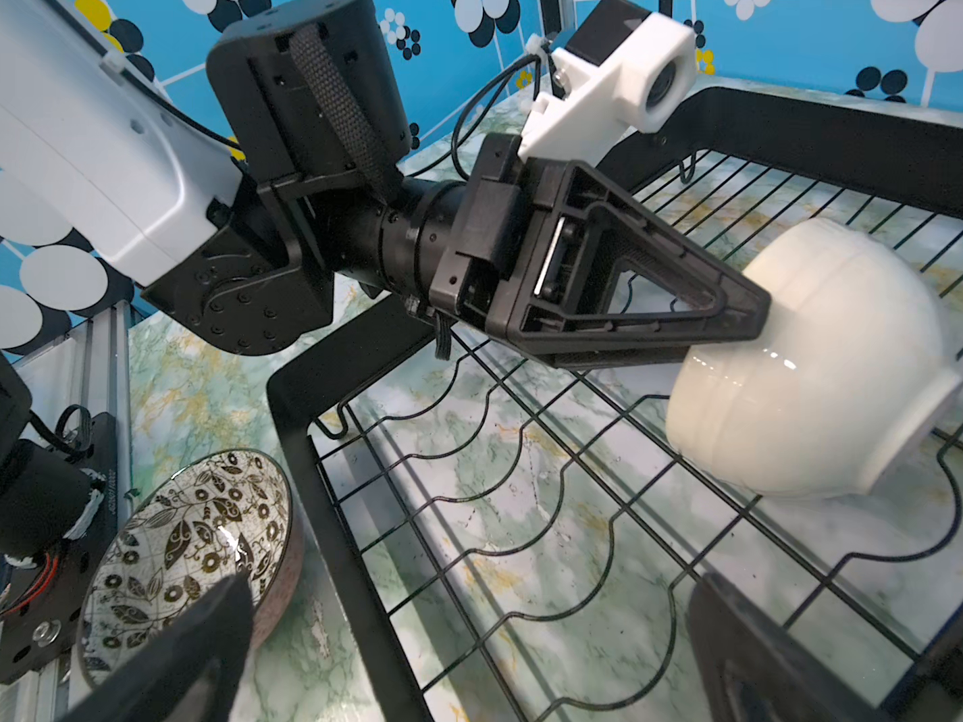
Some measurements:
State whether the patterned bowl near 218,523 appears left or right of the gripper.
A: right
B: left
Answer:
B
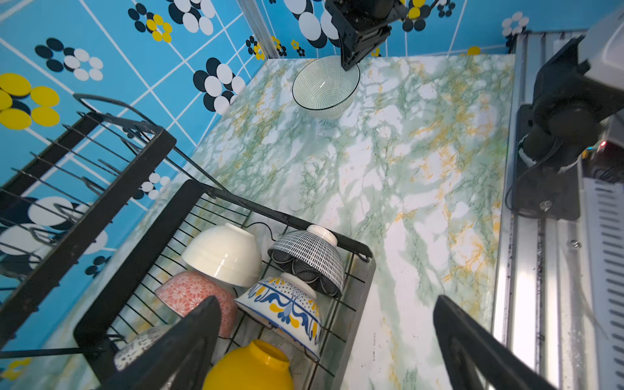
State whether the yellow bowl near 254,367 appears left or right of the gripper.
A: right
B: left
Answer:
B
